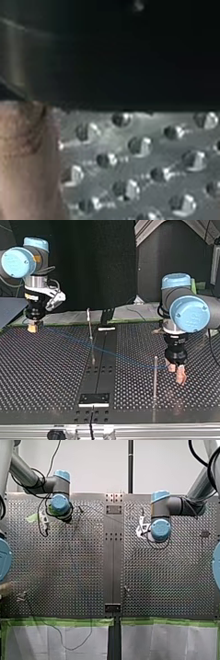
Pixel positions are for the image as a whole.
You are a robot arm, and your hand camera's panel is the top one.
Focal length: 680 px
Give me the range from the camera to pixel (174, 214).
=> Somewhere near 22.8 centimeters.
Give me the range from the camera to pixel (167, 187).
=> Somewhere near 23.6 centimeters.
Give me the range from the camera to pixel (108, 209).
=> Somewhere near 22.9 centimeters.
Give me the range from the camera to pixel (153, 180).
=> Somewhere near 23.7 centimeters.
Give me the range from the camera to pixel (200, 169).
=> Somewhere near 24.1 centimeters.
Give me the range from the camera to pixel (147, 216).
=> Somewhere near 22.8 centimeters.
